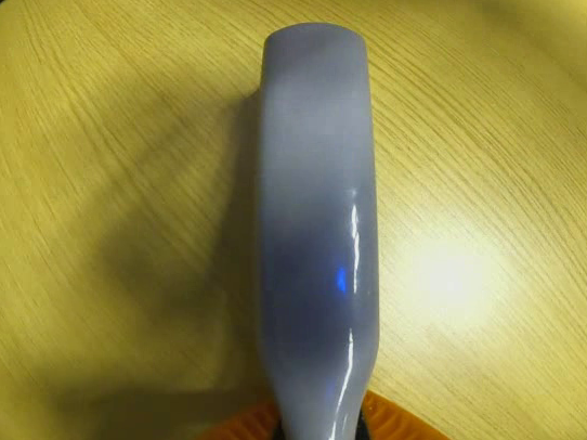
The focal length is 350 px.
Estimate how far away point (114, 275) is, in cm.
14.7
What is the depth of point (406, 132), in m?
0.158
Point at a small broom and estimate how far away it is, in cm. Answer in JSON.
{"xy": [316, 251], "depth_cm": 9.6}
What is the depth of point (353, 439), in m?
0.092
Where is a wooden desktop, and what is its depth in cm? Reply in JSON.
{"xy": [65, 164], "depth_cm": 14.6}
